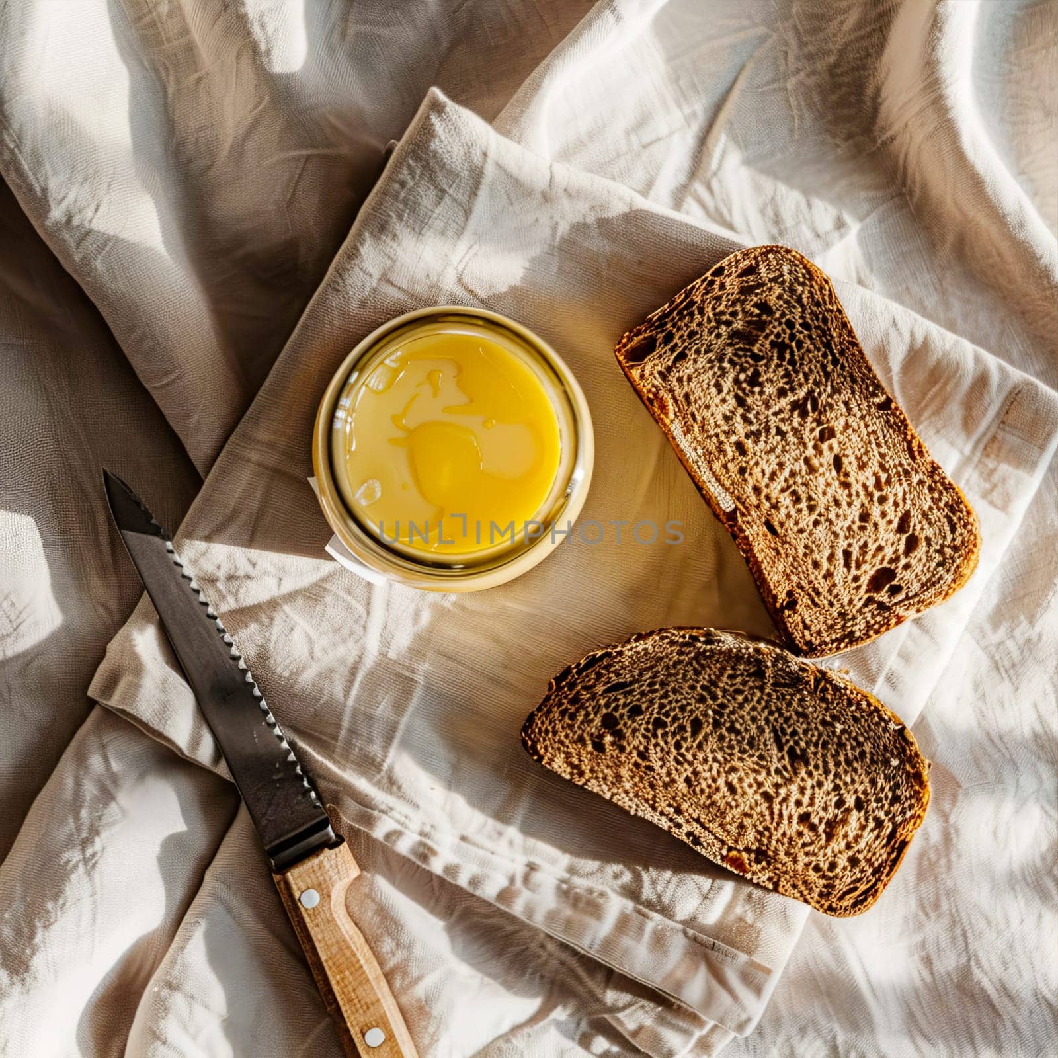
**Question:** From the viewpoint of this shot, is the jar rim under 0.3 m away?
**Answer:** no

**Question:** How far is the point at (117, 807) from where the picture was taken?
**Answer:** About 0.384 m.

**Question:** What is the distance between the camera and the glass jar of ghee?
**Answer:** Around 0.356 m.

**Question:** What distance separates the toasted bread slice located at (800, 449) from the camera?
**Answer:** Approximately 0.370 m.

**Question:** In three-dimensional space, how far apart are the toasted bread slice located at (800, 449) and the glass jar of ghee located at (452, 449)?
**Answer:** 0.100 m

**Question:** Is the gap between the camera and the point at (1014, 136) smaller than 0.64 m?
**Answer:** yes

